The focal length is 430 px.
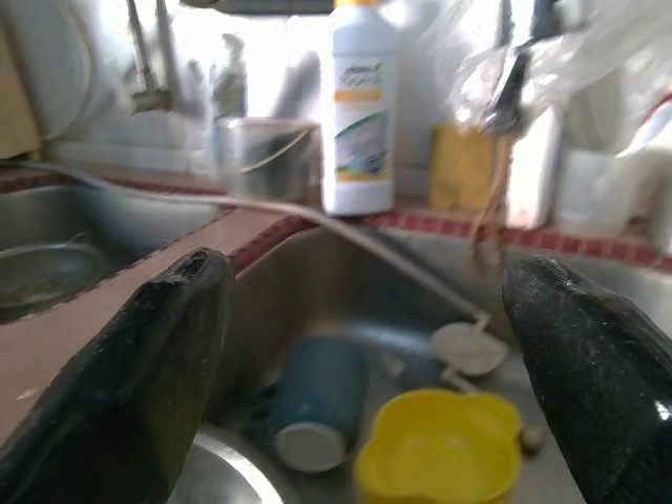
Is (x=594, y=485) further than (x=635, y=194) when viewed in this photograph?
No

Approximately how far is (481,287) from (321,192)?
206mm

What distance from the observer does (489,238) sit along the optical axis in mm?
435

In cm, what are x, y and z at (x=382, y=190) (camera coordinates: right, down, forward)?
(4.8, -5.9, 46.3)

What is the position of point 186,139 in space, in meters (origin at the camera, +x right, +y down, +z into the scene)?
(-0.233, -0.162, 0.647)

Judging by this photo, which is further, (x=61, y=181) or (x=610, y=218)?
(x=61, y=181)

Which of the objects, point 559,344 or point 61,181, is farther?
point 61,181

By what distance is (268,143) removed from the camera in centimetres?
45.5

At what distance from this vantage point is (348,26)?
397 mm

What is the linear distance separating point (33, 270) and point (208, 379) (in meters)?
0.716

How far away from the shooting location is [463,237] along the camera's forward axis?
443 mm

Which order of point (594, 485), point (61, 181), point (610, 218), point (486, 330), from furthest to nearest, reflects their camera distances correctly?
point (61, 181), point (486, 330), point (610, 218), point (594, 485)

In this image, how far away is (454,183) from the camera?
0.473 metres

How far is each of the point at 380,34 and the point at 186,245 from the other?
27.5cm

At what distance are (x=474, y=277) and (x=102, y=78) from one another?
63.5 cm

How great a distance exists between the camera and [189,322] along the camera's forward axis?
0.072m

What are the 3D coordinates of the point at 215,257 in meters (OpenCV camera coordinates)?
(-0.028, 0.003, 0.095)

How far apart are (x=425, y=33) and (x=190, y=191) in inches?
14.09

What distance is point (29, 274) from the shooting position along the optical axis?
64.1 centimetres

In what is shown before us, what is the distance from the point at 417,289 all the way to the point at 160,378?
42.5cm

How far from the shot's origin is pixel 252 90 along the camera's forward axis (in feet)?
1.865

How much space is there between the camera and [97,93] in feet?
2.229

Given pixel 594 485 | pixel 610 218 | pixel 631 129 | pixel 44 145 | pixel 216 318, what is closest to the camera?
pixel 594 485
